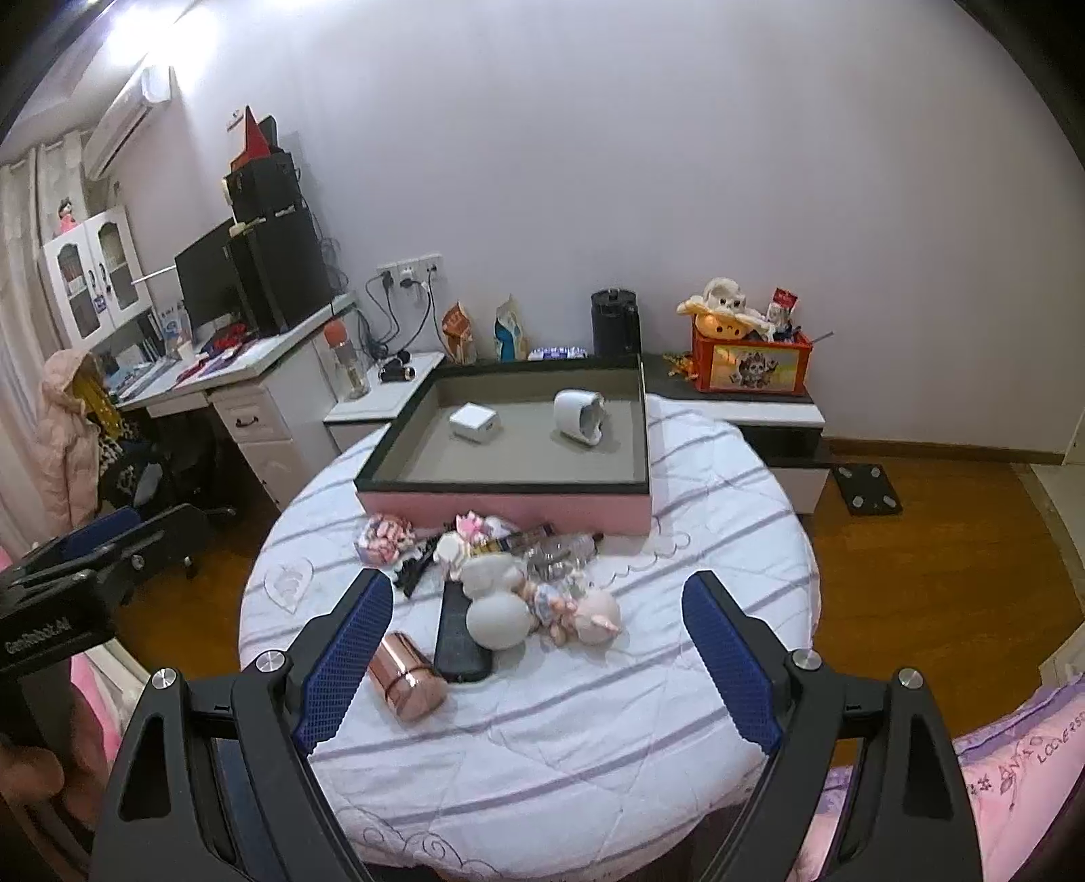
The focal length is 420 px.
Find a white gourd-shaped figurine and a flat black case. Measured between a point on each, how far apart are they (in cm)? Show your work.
White gourd-shaped figurine: pixel (495, 604), depth ≈ 28.1 cm
Flat black case: pixel (460, 631), depth ≈ 30.7 cm
Difference across the image ≈ 4.4 cm
Depth difference = 30.7 - 28.1 = 2.6 cm
Straight-line distance = √(difference across the image² + depth difference²) = √(4.4² + 2.6²) = 5.1 cm
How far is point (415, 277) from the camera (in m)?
1.262
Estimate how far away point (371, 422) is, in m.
1.199
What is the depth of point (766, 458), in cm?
100.9
